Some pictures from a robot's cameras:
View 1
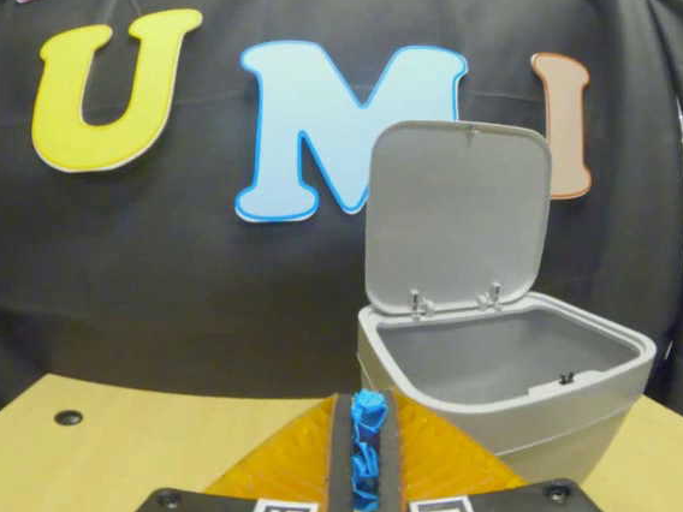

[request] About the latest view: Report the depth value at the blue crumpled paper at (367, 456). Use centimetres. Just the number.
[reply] 10.1
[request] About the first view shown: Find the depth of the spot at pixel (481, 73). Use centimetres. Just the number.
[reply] 63.2
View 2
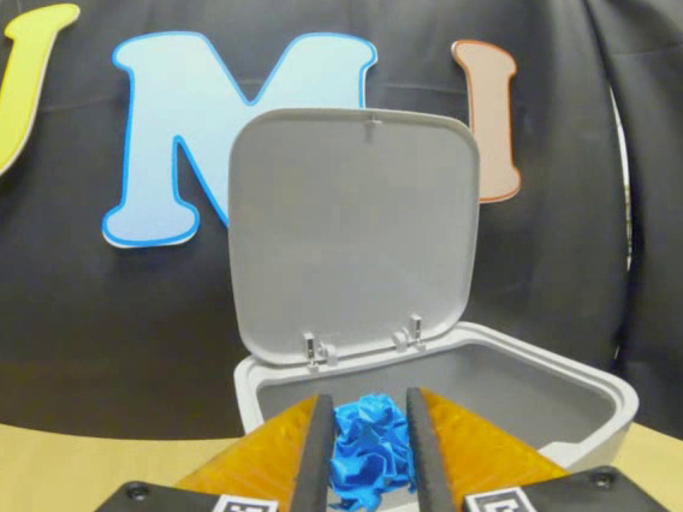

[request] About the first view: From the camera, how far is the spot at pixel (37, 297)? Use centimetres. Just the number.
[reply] 59.9
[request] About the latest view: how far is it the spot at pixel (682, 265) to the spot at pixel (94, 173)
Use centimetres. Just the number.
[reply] 109.4
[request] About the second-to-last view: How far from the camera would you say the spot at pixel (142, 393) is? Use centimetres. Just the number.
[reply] 64.7
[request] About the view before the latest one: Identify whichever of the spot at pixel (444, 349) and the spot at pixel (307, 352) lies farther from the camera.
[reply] spot at pixel (307, 352)
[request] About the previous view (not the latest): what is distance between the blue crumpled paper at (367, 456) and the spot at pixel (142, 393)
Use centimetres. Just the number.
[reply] 72.2
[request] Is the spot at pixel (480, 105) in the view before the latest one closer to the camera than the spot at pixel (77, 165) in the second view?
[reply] No
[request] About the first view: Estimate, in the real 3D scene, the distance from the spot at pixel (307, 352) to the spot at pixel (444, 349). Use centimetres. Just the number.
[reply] 33.7
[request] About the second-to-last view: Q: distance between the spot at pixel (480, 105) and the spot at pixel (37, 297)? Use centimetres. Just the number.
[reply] 98.0
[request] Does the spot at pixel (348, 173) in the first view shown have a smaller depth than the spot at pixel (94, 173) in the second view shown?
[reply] No
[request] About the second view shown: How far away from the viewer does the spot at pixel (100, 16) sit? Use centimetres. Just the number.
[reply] 40.5
